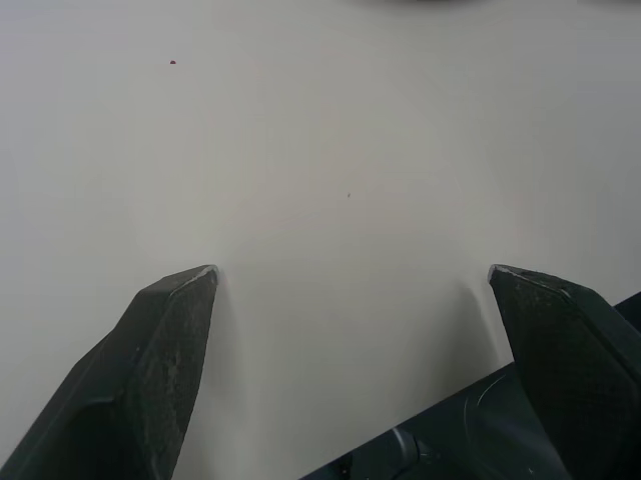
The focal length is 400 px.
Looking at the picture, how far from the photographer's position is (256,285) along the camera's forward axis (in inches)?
4.12

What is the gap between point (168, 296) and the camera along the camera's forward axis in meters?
0.072

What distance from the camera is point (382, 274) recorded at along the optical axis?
10.9 cm

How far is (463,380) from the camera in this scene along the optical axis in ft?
0.340

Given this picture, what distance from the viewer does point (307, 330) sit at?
4.02 inches

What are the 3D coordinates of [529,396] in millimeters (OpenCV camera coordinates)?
(43, 33, 82)

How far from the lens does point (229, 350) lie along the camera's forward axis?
0.098 m

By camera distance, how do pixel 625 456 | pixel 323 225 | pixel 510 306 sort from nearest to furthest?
pixel 625 456 → pixel 510 306 → pixel 323 225

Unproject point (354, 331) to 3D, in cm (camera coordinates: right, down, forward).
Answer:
(0.8, 2.4, 10.3)

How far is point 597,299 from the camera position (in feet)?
0.230

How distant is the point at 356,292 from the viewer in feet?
0.351

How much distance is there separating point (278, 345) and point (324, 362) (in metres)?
0.012

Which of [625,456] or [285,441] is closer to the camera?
[625,456]

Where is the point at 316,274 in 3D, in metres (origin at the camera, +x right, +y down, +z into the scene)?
(-0.001, 0.010, 0.108)

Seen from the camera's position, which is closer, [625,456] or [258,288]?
[625,456]

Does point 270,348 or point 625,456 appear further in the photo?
point 270,348

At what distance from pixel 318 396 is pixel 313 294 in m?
0.026

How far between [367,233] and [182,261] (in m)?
0.051

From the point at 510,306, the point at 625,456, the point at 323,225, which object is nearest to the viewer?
the point at 625,456

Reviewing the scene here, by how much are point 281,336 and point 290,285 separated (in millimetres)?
14

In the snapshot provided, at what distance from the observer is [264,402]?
0.095 m

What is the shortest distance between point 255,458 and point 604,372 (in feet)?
0.241

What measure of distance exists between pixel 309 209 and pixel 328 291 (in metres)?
0.024
